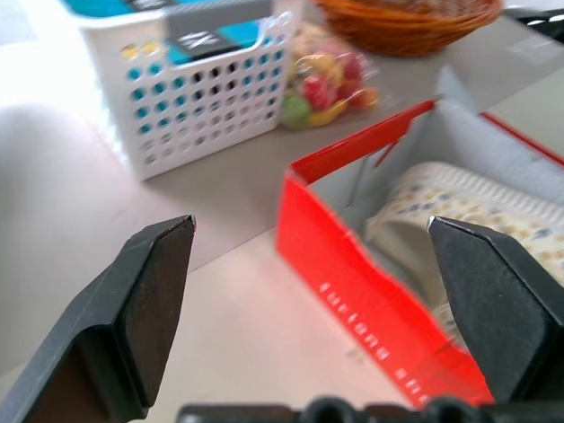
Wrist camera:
The depth of the point at (x=117, y=118) is 23.4 centimeters.
The range from the camera to the point at (x=186, y=9) is 20.4 centimeters.
The point at (x=492, y=387) sits 7.3 centimeters from the camera.
Of the two, the point at (x=91, y=154) and the point at (x=104, y=309), the one nearest the camera is the point at (x=104, y=309).
The vector from the point at (x=186, y=9) to the point at (x=104, y=309) has a length of 19.8 centimeters.
